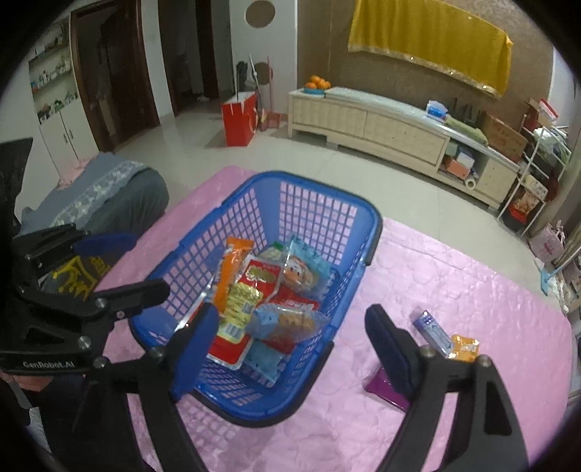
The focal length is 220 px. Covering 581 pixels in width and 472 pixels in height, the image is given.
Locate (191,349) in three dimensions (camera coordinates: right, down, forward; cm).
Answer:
(-4.0, 4.1, 7.6)

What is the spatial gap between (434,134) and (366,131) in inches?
17.57

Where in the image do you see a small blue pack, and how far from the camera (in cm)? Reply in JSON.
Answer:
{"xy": [432, 329], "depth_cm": 24.6}

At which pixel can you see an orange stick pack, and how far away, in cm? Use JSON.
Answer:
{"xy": [229, 276], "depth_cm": 23.4}

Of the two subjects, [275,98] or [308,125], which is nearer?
[308,125]

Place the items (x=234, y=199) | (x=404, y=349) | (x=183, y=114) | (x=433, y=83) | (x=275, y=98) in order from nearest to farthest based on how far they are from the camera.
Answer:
(x=404, y=349) → (x=234, y=199) → (x=433, y=83) → (x=275, y=98) → (x=183, y=114)

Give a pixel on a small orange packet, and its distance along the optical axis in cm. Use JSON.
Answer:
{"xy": [463, 347], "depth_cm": 23.3}

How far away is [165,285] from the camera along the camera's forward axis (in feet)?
0.369

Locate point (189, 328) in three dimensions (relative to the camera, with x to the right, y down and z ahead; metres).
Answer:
(-0.045, 0.036, 0.085)

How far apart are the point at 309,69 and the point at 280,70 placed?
0.242m

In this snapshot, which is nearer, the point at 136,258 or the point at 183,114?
the point at 136,258

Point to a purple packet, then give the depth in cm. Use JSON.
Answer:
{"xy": [385, 389], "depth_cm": 21.1}

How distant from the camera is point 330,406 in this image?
0.211m

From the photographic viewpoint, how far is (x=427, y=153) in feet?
3.684

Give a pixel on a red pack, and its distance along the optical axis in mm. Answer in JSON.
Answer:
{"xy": [260, 280], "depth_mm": 260}

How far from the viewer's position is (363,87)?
127.9 centimetres

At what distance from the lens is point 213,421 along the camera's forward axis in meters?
0.193

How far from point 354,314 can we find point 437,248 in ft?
0.734

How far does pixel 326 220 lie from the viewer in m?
0.289

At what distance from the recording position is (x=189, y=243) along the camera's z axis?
0.696 feet

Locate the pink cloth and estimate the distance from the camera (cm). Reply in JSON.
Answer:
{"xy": [454, 276], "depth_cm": 31.8}

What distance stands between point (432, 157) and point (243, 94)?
1.407 meters

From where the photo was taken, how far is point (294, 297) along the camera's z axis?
273mm
